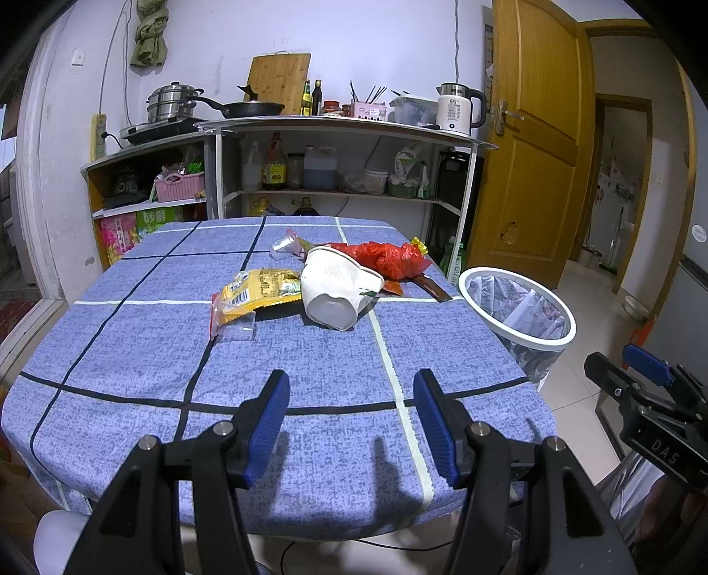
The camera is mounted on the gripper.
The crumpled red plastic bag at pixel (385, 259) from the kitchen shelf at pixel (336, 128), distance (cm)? around 88.2 centimetres
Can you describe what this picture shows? A gripper faces a table with a blue cloth holding a crumpled paper cup and some wrappers, with kitchen shelves, a bin and an open wooden door behind it.
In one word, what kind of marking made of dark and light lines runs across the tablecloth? Stripes
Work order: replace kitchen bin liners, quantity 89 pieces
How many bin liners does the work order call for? 89 pieces
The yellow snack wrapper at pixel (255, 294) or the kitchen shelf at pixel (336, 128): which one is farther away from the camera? the kitchen shelf
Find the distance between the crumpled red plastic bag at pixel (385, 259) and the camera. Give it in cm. around 35.3 centimetres
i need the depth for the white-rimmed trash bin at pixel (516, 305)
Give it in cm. around 49.2 centimetres
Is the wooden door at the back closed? No, it's open.
